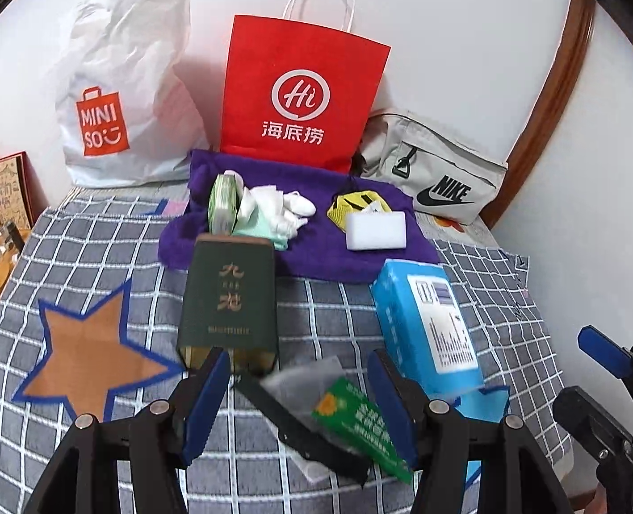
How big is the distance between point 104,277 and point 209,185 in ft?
0.631

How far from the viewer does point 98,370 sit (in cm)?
18.0

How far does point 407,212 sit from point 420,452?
1.380 ft

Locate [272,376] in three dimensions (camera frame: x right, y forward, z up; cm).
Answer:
(-4.0, 23.3, -11.0)

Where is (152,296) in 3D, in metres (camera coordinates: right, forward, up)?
(-0.173, 0.252, -0.039)

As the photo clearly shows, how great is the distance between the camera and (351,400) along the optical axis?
228 mm

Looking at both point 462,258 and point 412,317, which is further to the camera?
point 462,258

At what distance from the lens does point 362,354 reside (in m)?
0.278

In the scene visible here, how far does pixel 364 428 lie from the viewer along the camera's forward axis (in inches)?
8.29

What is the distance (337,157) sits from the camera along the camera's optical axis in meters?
0.450

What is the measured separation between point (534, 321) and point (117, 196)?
762 millimetres

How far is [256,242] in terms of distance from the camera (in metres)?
0.262

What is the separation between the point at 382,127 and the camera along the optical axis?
1.488ft

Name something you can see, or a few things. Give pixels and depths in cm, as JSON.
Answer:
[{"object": "white glove", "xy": [281, 205], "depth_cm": 34.8}, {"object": "white plastic bag", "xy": [125, 107], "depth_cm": 24.3}, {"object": "green tissue pack", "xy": [223, 201], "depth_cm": 29.9}, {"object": "yellow pouch", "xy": [357, 201], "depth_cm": 43.4}, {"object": "white sponge", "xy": [375, 237], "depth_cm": 35.8}, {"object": "dark green box", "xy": [228, 304], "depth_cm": 20.7}]

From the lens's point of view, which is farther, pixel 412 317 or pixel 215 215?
pixel 215 215

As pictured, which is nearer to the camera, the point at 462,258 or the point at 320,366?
the point at 320,366

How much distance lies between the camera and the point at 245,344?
18.9cm

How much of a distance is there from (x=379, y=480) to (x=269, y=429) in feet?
0.381
